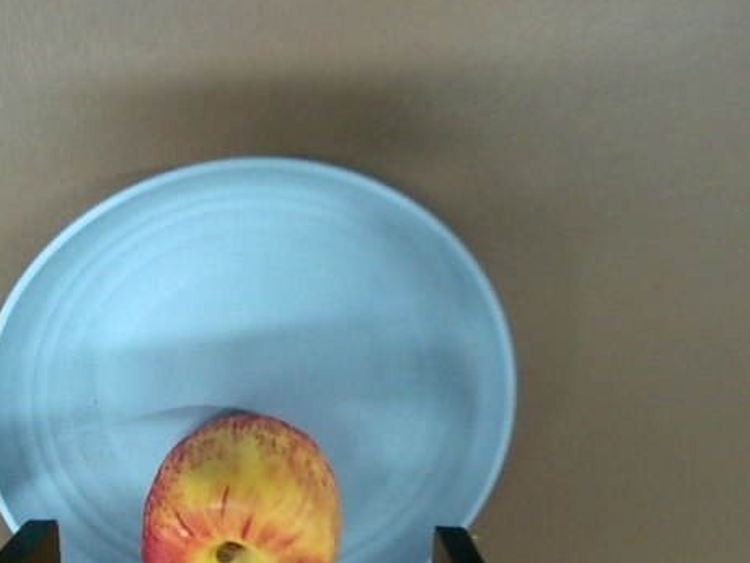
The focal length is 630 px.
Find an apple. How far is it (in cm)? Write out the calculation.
Pixel: (240, 537)
Endpoints: (144, 524), (341, 524)
Size in pixels = 341 - 144 = 197 px
True size: about 6.8 cm
Depth = focal length * true size / size in pixels = 630 * 6.8 / 197 = 21.7 cm
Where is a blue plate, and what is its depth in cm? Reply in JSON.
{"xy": [291, 291], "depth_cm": 24.2}
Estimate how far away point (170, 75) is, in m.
0.22
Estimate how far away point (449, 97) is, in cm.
23.1
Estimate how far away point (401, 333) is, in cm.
25.0
